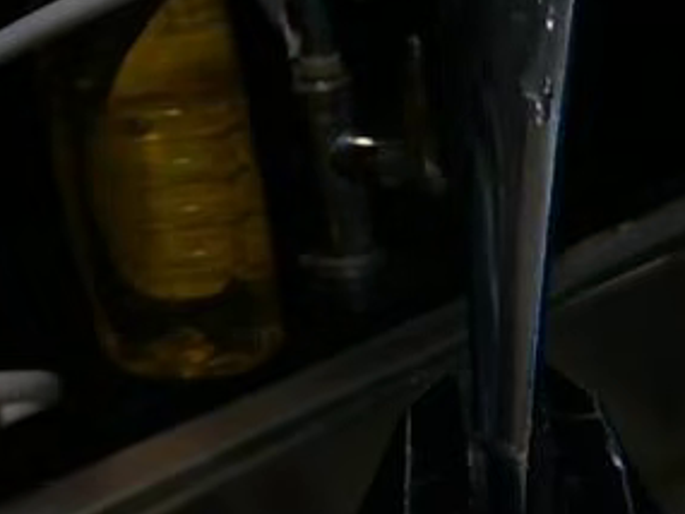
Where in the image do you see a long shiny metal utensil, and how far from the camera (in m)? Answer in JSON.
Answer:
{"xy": [513, 8], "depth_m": 0.080}

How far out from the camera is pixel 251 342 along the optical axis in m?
0.430

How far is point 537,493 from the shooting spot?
78mm

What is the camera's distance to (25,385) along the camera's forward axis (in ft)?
1.125

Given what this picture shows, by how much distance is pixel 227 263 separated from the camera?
42.2 centimetres

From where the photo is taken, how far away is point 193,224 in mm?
418

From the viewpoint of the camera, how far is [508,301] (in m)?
0.081

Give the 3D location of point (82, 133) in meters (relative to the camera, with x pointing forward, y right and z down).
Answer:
(0.405, -0.104, -0.050)

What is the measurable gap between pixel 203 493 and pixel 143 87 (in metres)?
0.164

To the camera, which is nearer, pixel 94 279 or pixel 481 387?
pixel 481 387

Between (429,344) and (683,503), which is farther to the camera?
(683,503)

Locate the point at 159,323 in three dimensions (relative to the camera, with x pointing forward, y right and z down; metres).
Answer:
(0.426, -0.077, 0.028)

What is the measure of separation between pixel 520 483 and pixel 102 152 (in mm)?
354

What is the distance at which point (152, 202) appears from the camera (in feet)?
1.361

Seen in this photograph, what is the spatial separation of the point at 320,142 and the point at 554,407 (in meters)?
0.385

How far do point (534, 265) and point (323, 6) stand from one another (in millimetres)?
389

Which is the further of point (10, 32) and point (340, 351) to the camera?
point (340, 351)

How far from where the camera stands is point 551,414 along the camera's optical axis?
0.084m
